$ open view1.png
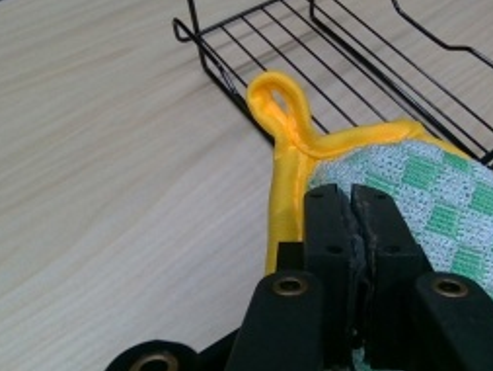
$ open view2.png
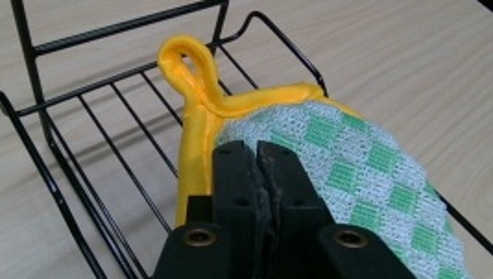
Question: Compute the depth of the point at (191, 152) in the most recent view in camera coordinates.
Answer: 5.3 in.

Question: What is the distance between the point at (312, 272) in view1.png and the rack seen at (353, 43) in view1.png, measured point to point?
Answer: 11.8 in.

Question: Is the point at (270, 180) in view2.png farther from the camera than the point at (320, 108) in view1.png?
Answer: No.

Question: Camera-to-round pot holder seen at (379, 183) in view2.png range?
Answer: 5.6 in.

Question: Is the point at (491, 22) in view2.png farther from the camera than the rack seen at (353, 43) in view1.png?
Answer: Yes.

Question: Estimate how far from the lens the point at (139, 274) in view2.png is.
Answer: 7.2 in.

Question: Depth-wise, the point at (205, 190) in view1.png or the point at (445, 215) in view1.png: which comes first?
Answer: The point at (445, 215) in view1.png.

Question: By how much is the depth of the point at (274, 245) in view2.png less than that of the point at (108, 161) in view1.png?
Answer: 8.3 in.

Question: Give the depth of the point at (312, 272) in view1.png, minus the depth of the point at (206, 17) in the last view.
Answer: -8.6 in.

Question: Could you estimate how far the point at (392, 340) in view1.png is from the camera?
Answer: 3.1 in.

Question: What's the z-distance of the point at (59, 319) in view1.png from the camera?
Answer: 9.5 in.

